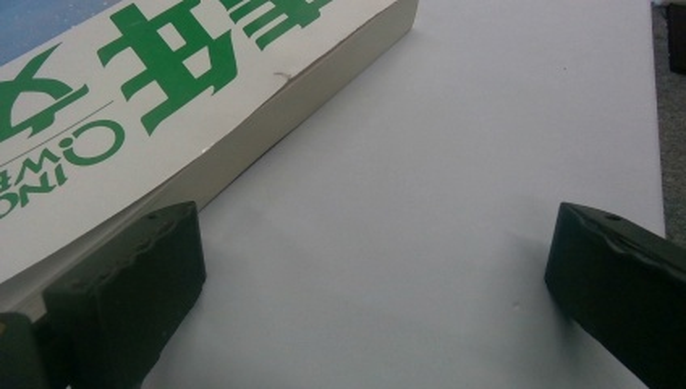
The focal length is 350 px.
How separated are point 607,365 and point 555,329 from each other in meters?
0.013

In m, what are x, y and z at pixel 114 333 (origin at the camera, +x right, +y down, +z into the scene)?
(-0.037, 0.023, 0.057)

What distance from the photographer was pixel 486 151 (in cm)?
11.4

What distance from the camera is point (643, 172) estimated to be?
0.111m

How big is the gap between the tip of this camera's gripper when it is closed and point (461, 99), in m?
0.053

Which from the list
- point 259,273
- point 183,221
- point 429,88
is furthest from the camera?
point 429,88

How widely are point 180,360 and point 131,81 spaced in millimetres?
78

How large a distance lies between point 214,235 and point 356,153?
0.050 metres

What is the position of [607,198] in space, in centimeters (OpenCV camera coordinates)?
(8.1, 0.1, 10.7)

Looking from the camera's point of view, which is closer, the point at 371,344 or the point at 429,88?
the point at 371,344

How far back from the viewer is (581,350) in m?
0.087

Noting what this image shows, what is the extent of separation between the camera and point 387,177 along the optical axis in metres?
0.109

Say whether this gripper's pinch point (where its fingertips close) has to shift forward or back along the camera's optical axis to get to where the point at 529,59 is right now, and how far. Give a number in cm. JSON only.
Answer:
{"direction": "forward", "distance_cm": 2.0}

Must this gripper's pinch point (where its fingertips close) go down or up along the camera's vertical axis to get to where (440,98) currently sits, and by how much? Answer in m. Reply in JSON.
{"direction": "up", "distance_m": 0.040}

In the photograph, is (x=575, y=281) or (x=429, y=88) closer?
(x=575, y=281)

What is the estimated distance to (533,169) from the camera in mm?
111

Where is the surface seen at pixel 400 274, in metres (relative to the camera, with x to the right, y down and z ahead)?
(0.016, 0.022, 0.096)

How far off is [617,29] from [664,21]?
55.49 inches

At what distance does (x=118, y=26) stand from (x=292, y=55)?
2.34 inches

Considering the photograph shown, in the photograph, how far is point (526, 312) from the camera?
92 millimetres

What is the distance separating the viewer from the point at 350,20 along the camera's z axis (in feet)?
0.370

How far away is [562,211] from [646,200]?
51mm

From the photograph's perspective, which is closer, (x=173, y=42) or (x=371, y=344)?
(x=371, y=344)

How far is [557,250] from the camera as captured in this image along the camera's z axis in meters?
0.080

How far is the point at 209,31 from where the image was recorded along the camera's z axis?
11.2 cm

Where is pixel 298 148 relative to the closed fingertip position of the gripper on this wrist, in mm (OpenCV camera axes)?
(-23, -21, 1)

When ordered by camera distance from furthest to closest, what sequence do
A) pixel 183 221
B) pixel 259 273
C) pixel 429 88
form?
pixel 429 88
pixel 259 273
pixel 183 221
